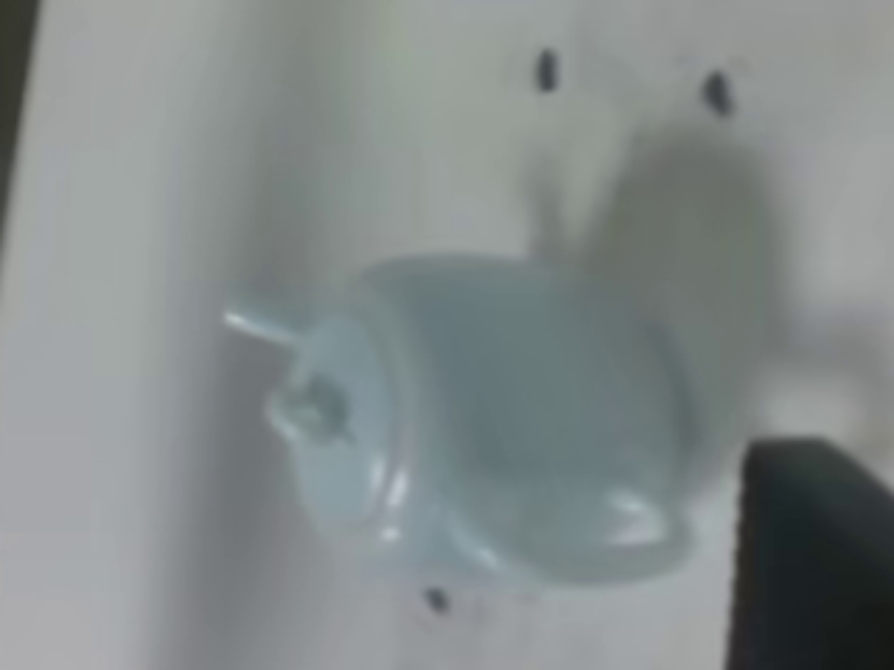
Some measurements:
the teapot at (497,424) observed depth: 14 inches.
estimated width of the teapot at (497,424): 4 inches.
